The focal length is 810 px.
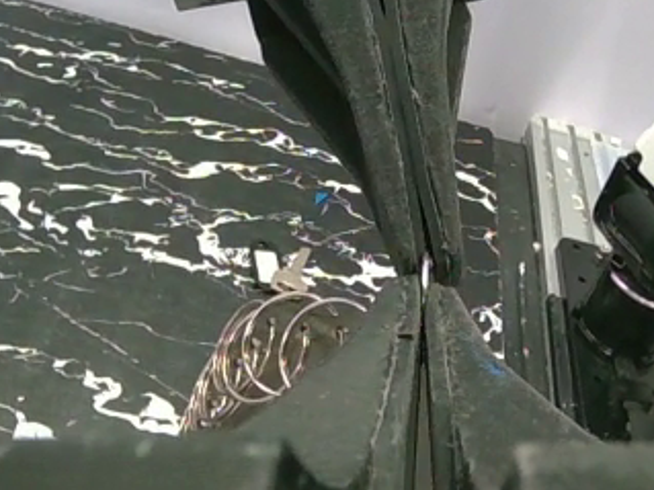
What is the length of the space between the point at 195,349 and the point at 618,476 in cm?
46.2

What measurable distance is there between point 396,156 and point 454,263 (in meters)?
0.023

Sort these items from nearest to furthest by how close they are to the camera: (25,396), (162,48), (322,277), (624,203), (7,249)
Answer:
1. (25,396)
2. (624,203)
3. (7,249)
4. (322,277)
5. (162,48)

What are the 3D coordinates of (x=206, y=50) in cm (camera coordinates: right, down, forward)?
(-10.9, -17.9, 74.6)

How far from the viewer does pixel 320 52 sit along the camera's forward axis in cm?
15.7

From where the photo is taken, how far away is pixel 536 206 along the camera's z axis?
0.686m

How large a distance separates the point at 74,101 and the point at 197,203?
145 millimetres

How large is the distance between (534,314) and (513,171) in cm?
18.1

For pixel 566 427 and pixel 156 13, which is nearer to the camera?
pixel 566 427

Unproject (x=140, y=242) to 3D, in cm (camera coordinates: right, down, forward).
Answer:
(-11.9, -0.2, 54.1)

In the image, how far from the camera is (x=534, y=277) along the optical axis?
620mm

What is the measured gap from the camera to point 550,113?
781 millimetres

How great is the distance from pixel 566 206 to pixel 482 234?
108mm

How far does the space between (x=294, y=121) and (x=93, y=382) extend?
0.310m

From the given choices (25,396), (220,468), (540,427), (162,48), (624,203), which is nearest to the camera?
(220,468)

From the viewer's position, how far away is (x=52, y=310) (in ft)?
1.591

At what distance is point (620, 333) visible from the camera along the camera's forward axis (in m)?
0.535

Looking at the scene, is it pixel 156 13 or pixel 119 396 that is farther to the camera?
pixel 156 13

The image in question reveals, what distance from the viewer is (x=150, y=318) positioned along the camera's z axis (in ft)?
1.627

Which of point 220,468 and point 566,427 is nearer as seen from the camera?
point 220,468

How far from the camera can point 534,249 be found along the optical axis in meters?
0.639

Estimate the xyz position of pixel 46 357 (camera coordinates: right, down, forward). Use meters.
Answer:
(-0.150, 0.060, 0.461)

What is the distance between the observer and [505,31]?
2.400 ft
